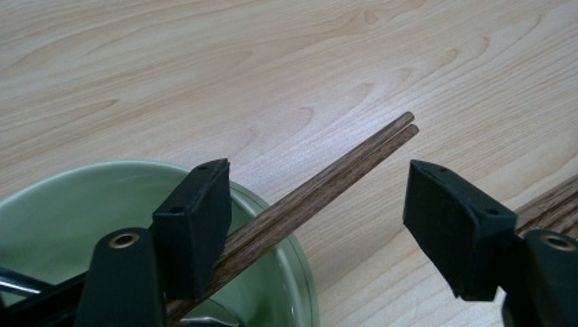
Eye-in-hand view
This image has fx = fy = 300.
Need depth of the pale green bowl at (x=286, y=271) from the camera. (in mm) Just the number.
95
From where this photo was taken, how far away is the point at (x=199, y=158)? (in mm) Just the number.
183
How far is the point at (x=281, y=300) from me, looking through this camera? (in mm) Just the number.
103
From this vantage point, how far off is the point at (x=55, y=202)? (in mm) Just the number.
107
Tell me by how much the point at (x=147, y=213) is farther from the camera than the point at (x=32, y=217). (in mm) Just the number.
22
